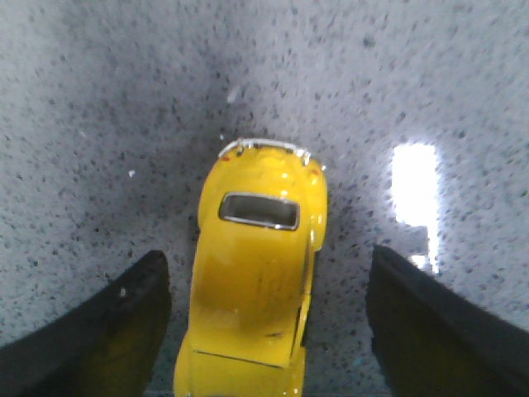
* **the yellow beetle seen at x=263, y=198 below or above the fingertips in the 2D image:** above
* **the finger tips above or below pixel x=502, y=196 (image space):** below
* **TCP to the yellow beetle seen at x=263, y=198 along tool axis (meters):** 0.020
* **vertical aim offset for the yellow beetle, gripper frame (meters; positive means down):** -0.022
